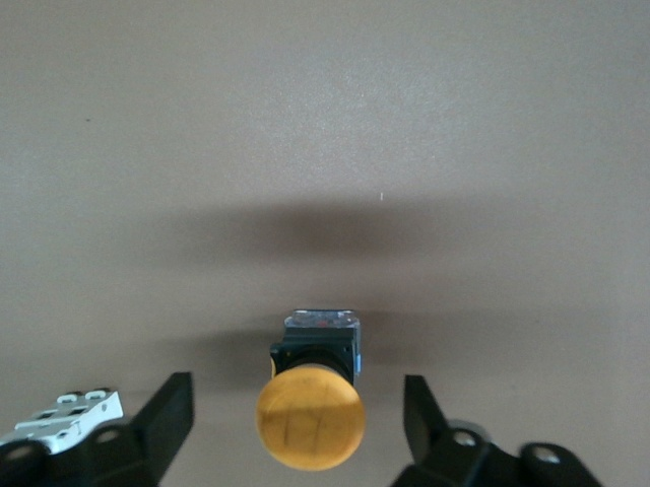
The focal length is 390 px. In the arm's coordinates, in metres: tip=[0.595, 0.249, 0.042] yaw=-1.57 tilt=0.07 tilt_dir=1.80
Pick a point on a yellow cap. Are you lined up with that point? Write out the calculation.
Yellow cap: pixel (310, 410)
Where the gripper would land: (301, 388)
Offset right in the picture ≈ 0.006 m
Offset up in the picture ≈ 0.007 m, after correcting for the viewing angle (in raw pixels, the point is below the landing spot)
Picture right, in the arm's axes = (cos(yaw), sin(yaw)) = (cos(-1.57), sin(-1.57)) = (0.001, -1.000)
Picture up, in the arm's axes = (-sin(yaw), cos(yaw)) = (1.000, 0.001)
Move = offset right × picture right + offset up × picture up = 0.006 × (0.001, -1.000) + 0.007 × (1.000, 0.001) = (0.007, -0.006) m
Goal = tip + move = (0.595, 0.249) + (0.007, -0.006) = (0.602, 0.243) m
Length of the move = √(0.007² + (-0.006)²) = 0.009 m
Lined up (within 0.02 m)? 0.009 < 0.02, so yes
